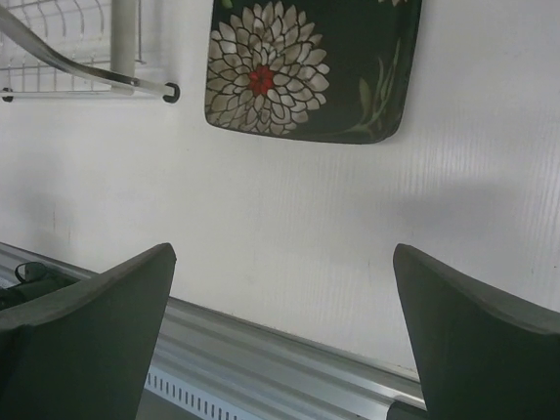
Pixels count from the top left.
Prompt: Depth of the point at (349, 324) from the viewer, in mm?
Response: 365

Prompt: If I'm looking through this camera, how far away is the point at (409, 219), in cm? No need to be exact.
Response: 33

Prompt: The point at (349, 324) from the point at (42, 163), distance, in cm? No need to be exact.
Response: 54

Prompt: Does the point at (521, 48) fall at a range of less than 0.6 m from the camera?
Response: yes

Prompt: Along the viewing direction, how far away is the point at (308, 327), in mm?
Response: 389

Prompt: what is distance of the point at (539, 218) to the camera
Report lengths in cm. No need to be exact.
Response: 28

